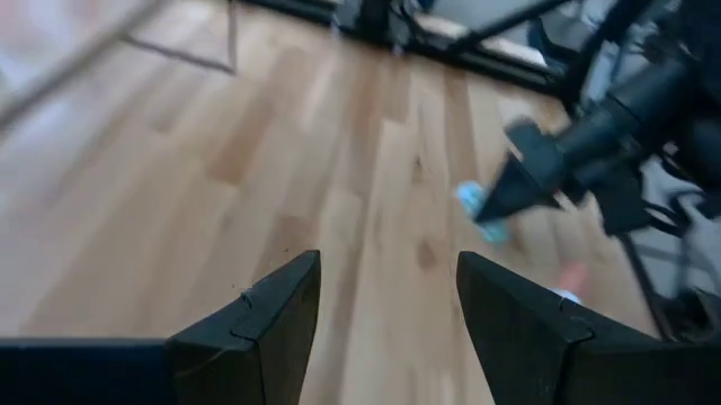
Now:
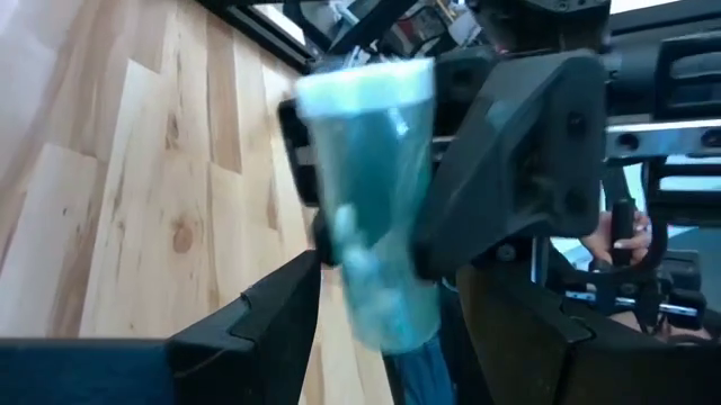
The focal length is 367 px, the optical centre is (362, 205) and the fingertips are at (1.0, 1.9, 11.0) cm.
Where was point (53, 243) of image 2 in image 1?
[335, 258]
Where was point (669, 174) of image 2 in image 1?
out of view
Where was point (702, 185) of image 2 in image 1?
out of view
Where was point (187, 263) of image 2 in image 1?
[430, 278]
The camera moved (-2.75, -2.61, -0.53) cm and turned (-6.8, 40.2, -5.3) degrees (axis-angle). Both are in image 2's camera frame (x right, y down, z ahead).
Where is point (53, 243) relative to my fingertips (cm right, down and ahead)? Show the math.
In image 1: (335, 258)
Lens distortion: too large to triangulate
Depth by eye ≈ 25.0 cm
Right of the camera ≈ -21.4 cm
Down from the camera ≈ 2.6 cm
From the fingertips = (right, down, depth) − fingertips = (-21.4, 2.6, 25.0) − (1.0, 1.9, 11.0) = (-22.4, 0.7, 14.0) cm
Would closing now pinch that exact spot? no
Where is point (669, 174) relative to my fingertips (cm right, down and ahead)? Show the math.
In image 1: out of view, so can't triangulate
Depth by eye ≈ 13.8 cm
Right of the camera ≈ 11.7 cm
Down from the camera ≈ -1.2 cm
From the fingertips = (right, down, depth) − fingertips = (11.7, -1.2, 13.8) − (1.0, 1.9, 11.0) = (10.7, -3.1, 2.8) cm
Would closing now pinch that exact spot? no
